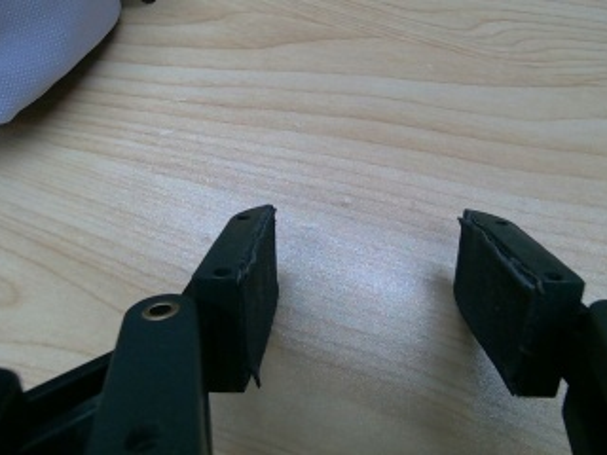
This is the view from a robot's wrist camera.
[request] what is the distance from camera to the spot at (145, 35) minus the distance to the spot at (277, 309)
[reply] The spot at (145, 35) is 57 mm farther back.
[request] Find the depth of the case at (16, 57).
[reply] Its depth is about 128 mm.
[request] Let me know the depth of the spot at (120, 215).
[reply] Estimated at 124 mm.
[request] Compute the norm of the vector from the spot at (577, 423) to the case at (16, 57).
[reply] Around 167 mm.
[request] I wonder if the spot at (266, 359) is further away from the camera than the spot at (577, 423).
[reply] yep
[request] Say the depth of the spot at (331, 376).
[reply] Somewhere near 98 mm.
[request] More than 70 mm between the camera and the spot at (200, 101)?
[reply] yep
